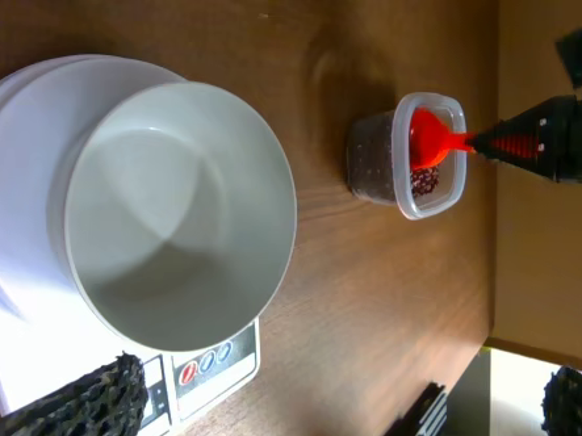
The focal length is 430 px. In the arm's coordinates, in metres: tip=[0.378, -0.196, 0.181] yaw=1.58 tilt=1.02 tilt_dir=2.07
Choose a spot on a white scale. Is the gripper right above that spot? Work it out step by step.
White scale: pixel (44, 340)
Going straight down, the gripper lands at: (54, 303)
Error right in the image ≈ 0.001 m
Error up in the image ≈ -0.019 m
Image right, in the arm's axes = (cos(yaw), sin(yaw)) = (cos(1.58), sin(1.58)) = (-0.009, 1.000)
Image up, in the arm's axes = (-sin(yaw), cos(yaw)) = (-1.000, -0.009)
Move = error right * image right + error up * image up = 0.001 * (-0.009, 1.000) + (-0.019) * (-1.000, -0.009) = (0.019, 0.001) m
Goal = tip + move = (0.378, -0.196) + (0.019, 0.001) = (0.397, -0.195) m
Length of the move = sqrt(0.019^2 + 0.001^2) = 0.019 m
Lined up (within 0.02 m)? 0.019 < 0.02, so yes
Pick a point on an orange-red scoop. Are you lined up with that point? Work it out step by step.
Orange-red scoop: pixel (435, 139)
Going straight down, the gripper lands at: (54, 303)
Error right in the image ≈ 0.329 m
Error up in the image ≈ 0.121 m
Image right, in the arm's axes = (cos(yaw), sin(yaw)) = (cos(1.58), sin(1.58)) = (-0.009, 1.000)
Image up, in the arm's axes = (-sin(yaw), cos(yaw)) = (-1.000, -0.009)
Move = error right * image right + error up * image up = 0.329 * (-0.009, 1.000) + 0.121 * (-1.000, -0.009) = (-0.124, 0.328) m
Goal = tip + move = (0.378, -0.196) + (-0.124, 0.328) = (0.254, 0.132) m
Length of the move = sqrt((-0.124)^2 + 0.328^2) = 0.351 m
Lined up (within 0.02 m)? 0.351 >= 0.02, so no
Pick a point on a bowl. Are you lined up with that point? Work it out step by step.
Bowl: pixel (181, 212)
Going straight down, the gripper lands at: (54, 303)
Error right in the image ≈ 0.059 m
Error up in the image ≈ 0.041 m
Image right, in the arm's axes = (cos(yaw), sin(yaw)) = (cos(1.58), sin(1.58)) = (-0.009, 1.000)
Image up, in the arm's axes = (-sin(yaw), cos(yaw)) = (-1.000, -0.009)
Move = error right * image right + error up * image up = 0.059 * (-0.009, 1.000) + 0.041 * (-1.000, -0.009) = (-0.042, 0.059) m
Goal = tip + move = (0.378, -0.196) + (-0.042, 0.059) = (0.336, -0.137) m
Length of the move = sqrt((-0.042)^2 + 0.059^2) = 0.072 m
Lined up (within 0.02 m)? 0.072 >= 0.02, so no
